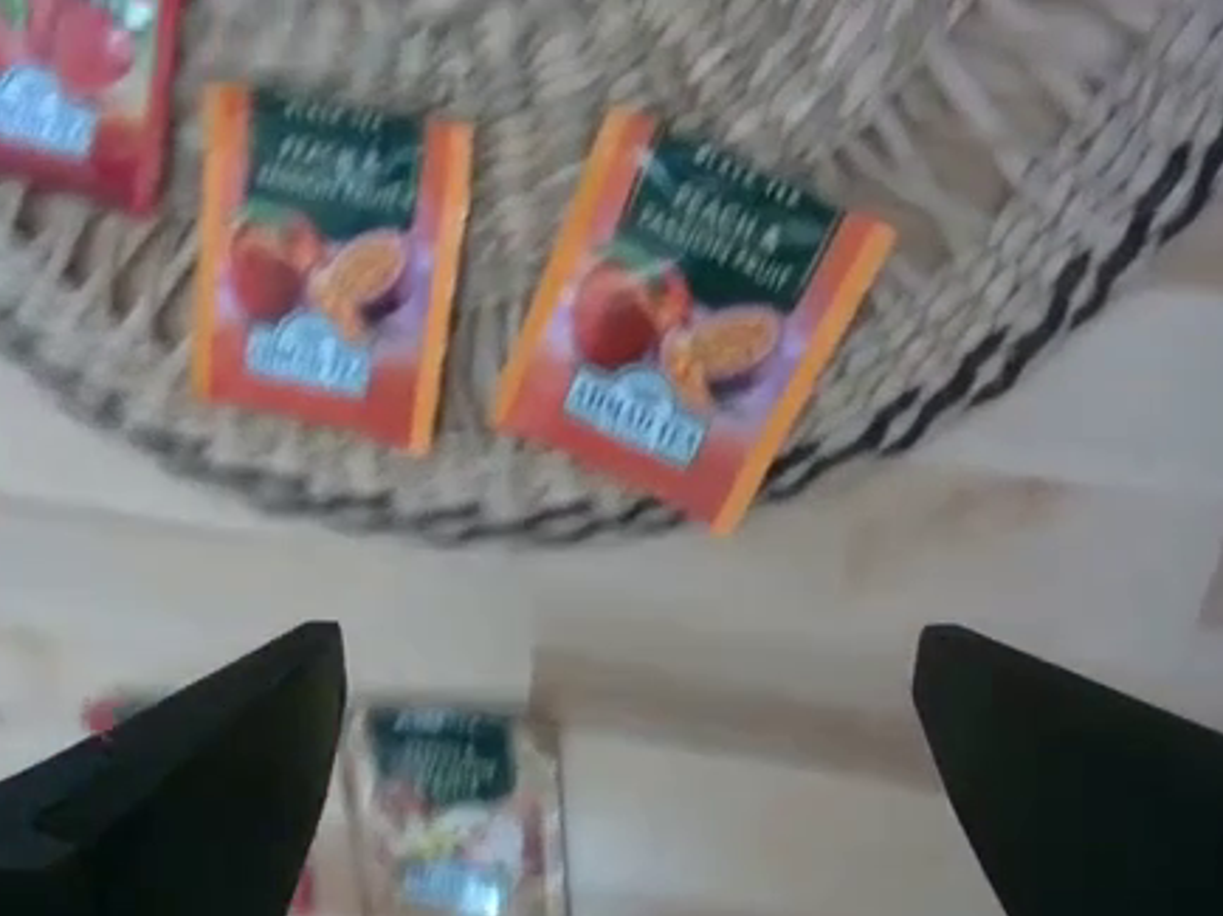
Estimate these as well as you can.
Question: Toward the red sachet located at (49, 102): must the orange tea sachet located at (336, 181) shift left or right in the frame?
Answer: left

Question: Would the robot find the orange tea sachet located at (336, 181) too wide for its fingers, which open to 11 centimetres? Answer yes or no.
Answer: no

